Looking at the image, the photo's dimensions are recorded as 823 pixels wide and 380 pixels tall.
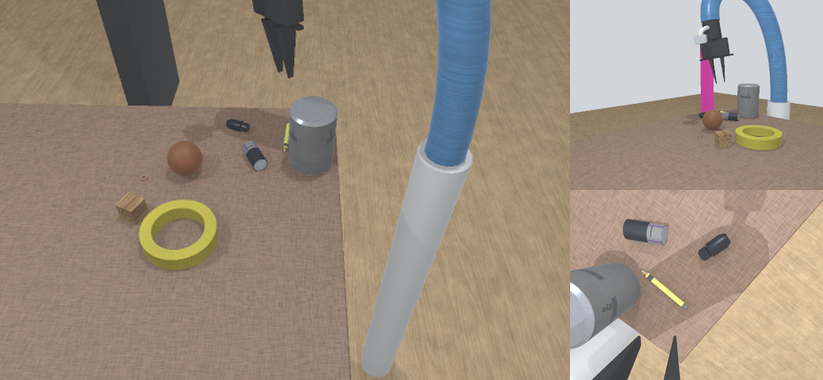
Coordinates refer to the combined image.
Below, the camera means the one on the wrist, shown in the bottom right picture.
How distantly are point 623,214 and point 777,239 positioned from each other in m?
0.204

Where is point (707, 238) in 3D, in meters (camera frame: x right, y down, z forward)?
(0.015, -0.061, 0.240)

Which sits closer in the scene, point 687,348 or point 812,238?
point 687,348

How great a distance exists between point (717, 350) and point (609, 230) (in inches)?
43.20

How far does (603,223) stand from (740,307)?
0.967 meters

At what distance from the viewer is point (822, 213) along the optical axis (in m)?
0.933

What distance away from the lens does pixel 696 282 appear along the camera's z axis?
0.257 meters

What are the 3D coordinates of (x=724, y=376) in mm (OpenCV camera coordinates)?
(187, 613, 1236)

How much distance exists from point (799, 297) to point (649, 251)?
1037mm

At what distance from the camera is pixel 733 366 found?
3.967ft

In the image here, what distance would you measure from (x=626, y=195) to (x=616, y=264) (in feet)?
0.303

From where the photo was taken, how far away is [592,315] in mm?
166

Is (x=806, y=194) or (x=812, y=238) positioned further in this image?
(x=812, y=238)

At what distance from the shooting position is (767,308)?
3.565ft

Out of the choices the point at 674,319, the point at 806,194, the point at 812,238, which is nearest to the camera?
the point at 806,194

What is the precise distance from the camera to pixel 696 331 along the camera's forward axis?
275mm

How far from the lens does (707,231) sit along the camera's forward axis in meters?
0.238

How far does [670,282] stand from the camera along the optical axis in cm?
26.2

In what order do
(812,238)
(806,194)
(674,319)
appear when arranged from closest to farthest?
1. (806,194)
2. (674,319)
3. (812,238)

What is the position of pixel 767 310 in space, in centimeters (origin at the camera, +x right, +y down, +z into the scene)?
(42.0, 15.2, 109.0)

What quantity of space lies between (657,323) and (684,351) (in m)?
0.061

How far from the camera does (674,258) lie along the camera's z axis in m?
0.252
